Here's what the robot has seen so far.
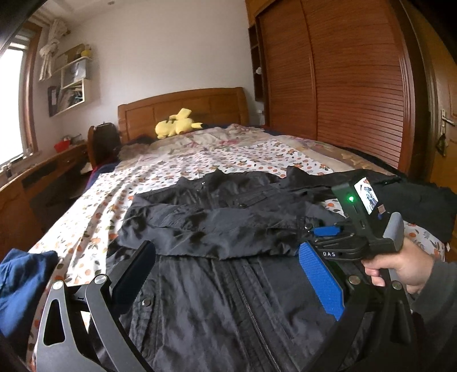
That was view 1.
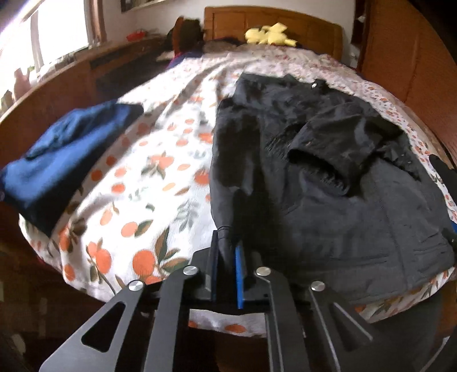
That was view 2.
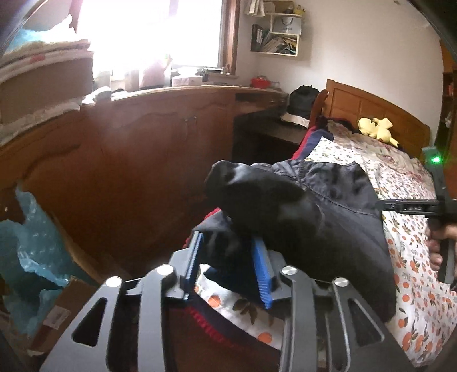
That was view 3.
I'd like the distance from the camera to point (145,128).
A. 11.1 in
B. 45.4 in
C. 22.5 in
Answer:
C
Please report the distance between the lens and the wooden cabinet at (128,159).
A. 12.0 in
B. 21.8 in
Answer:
B
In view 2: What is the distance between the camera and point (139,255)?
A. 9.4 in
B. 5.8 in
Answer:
B
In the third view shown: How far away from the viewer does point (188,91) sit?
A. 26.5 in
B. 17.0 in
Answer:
A
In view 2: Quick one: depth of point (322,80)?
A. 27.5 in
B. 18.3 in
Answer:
B
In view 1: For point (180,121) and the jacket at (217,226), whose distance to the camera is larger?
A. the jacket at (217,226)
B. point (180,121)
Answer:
B
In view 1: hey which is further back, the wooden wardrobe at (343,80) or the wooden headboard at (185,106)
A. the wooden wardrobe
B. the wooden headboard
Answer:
B
